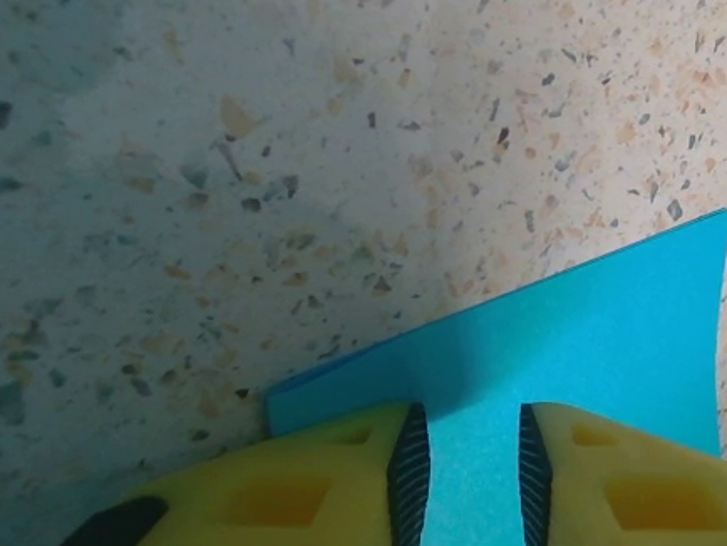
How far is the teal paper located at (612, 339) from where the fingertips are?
4 cm.

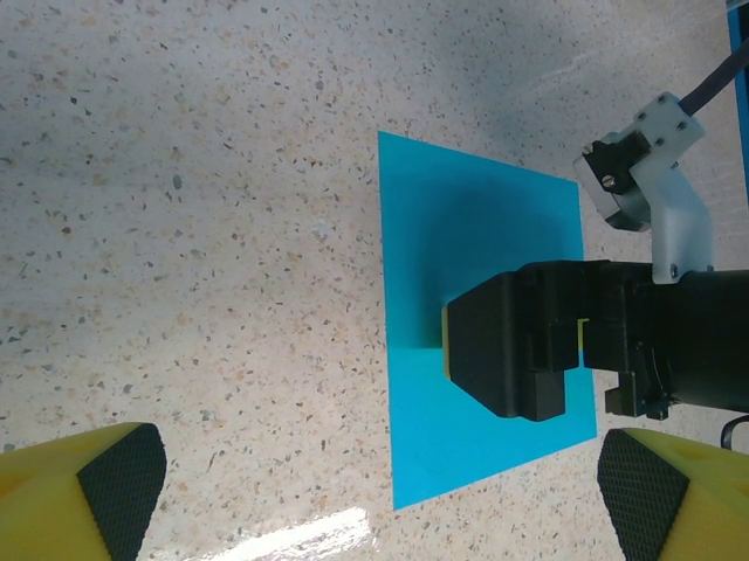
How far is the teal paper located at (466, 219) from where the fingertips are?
20 cm.

